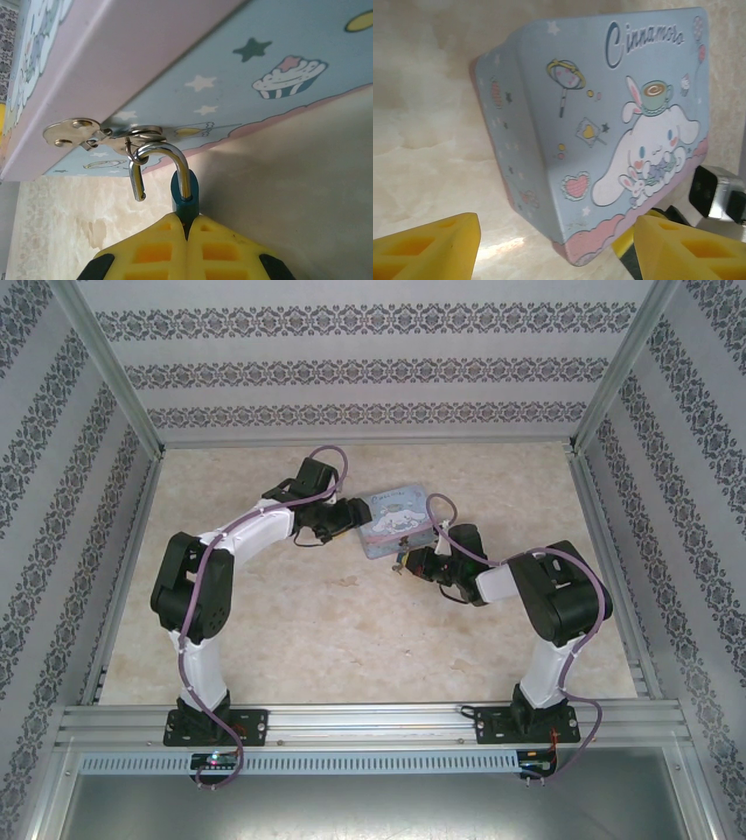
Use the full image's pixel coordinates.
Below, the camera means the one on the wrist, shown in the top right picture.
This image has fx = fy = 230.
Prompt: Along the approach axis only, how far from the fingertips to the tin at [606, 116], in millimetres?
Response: 46mm

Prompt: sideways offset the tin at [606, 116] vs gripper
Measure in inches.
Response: Right: 1.0in

